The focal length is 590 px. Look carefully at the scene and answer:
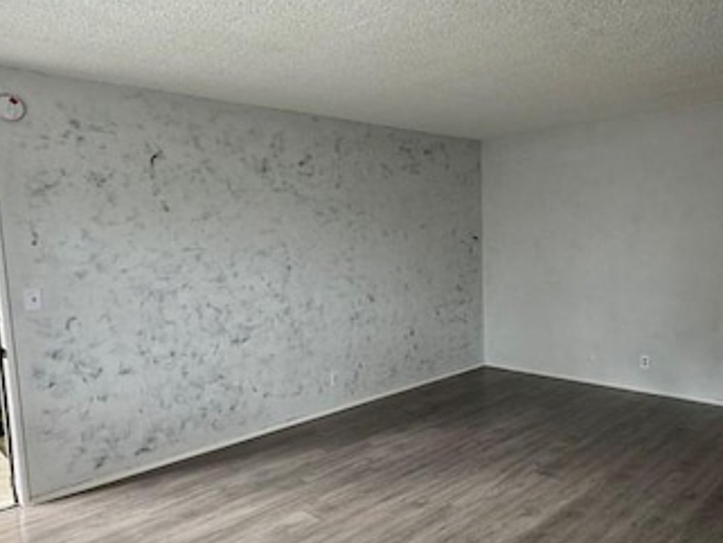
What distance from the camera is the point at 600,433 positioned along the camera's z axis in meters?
4.20

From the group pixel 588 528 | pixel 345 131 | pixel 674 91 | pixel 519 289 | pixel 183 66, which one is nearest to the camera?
pixel 588 528

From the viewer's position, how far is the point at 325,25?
2.80 m

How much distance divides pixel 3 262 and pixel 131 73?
1277 millimetres

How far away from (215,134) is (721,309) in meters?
4.17

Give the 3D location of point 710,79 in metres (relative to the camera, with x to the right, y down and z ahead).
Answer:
(2.32, -1.26, 3.81)

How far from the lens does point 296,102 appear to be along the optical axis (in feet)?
14.4

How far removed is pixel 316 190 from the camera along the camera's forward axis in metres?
4.89

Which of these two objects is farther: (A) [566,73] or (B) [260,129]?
(B) [260,129]

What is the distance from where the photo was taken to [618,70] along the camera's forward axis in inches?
141

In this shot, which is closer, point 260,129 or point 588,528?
point 588,528

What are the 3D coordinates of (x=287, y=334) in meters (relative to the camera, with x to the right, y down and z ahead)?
(-0.56, 0.51, 4.72)

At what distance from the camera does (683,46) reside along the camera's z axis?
3.10 metres

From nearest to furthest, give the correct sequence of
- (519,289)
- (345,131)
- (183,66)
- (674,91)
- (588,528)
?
(588,528)
(183,66)
(674,91)
(345,131)
(519,289)

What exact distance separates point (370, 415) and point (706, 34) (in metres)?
3.56

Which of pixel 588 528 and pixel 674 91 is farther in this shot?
pixel 674 91

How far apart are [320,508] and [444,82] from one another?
2684mm

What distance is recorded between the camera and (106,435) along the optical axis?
12.5 feet

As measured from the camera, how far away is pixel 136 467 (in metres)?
3.93

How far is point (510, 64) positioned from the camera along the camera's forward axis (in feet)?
11.2

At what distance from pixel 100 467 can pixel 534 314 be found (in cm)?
414

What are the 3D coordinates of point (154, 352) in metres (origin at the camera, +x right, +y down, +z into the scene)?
(-1.34, 0.55, 4.00)

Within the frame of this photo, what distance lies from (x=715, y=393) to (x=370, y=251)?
3.17 m
